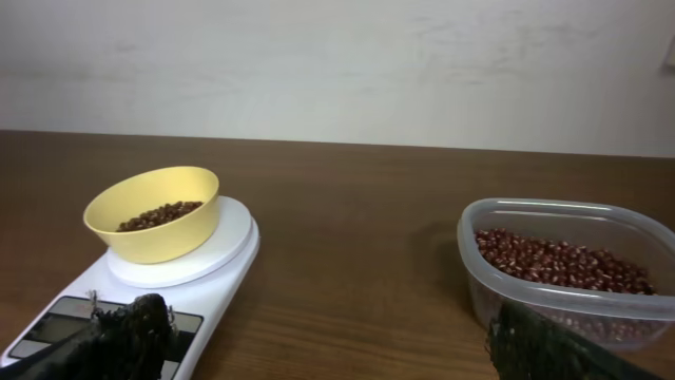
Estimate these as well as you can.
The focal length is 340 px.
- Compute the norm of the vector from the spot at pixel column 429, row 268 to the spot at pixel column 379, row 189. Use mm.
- Around 164 mm
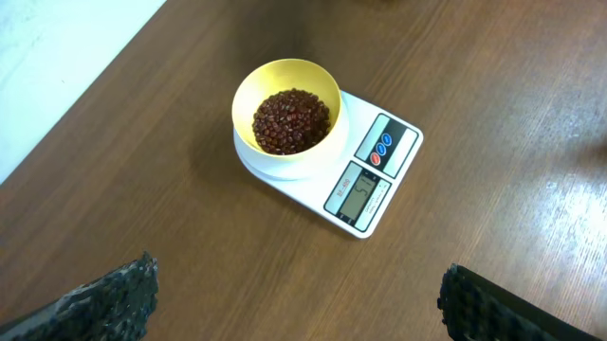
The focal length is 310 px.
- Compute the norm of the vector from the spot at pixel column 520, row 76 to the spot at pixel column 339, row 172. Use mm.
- Around 278 mm
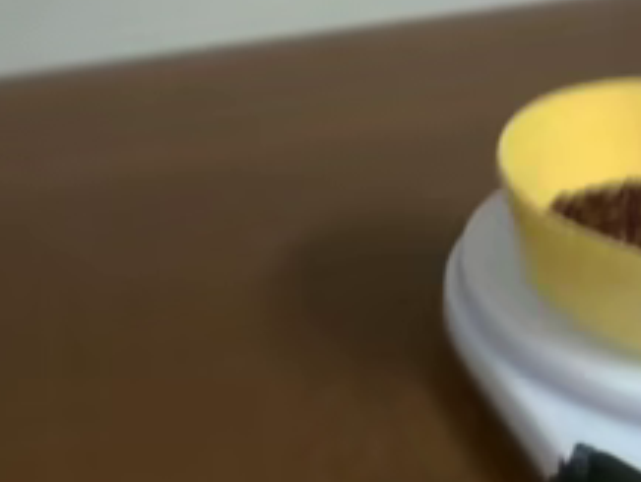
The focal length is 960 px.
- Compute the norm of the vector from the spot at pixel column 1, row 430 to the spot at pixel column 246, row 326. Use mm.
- Around 108 mm
